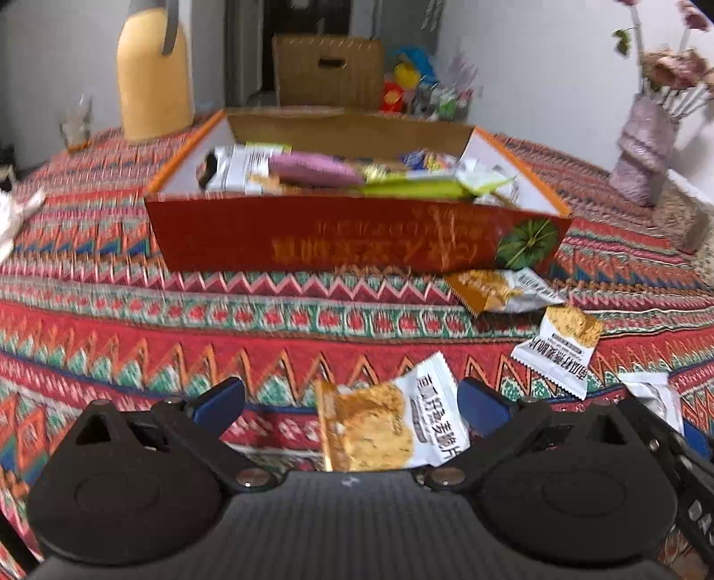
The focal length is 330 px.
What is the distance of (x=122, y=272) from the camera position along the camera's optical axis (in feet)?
0.752

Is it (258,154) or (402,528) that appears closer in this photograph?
(402,528)

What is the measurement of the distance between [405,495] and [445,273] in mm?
221

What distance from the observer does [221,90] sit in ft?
8.828

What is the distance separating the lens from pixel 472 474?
0.200 ft

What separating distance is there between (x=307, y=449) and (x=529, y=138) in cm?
145.0

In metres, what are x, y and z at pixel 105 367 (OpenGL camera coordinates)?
(-0.159, -0.045, -0.168)

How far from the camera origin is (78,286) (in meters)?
0.212

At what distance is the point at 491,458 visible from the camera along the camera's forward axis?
0.216ft

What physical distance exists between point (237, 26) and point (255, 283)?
397.4 cm

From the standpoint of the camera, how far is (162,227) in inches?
7.88

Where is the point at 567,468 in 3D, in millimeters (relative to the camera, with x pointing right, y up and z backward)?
(44, -35, -52)

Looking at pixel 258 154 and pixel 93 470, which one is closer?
pixel 93 470

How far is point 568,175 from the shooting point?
0.517 m

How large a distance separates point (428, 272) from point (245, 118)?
289mm

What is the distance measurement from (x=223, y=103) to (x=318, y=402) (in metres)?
3.621

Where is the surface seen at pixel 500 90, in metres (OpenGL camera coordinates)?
(0.746, 1.046, -1.324)

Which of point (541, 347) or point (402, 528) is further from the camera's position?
point (541, 347)

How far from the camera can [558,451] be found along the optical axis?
0.058m

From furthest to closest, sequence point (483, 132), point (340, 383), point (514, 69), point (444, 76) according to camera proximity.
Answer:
1. point (444, 76)
2. point (514, 69)
3. point (483, 132)
4. point (340, 383)

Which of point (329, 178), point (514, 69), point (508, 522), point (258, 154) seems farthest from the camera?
point (514, 69)

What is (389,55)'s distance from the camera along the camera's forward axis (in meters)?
2.283

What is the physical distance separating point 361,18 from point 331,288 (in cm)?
474.1
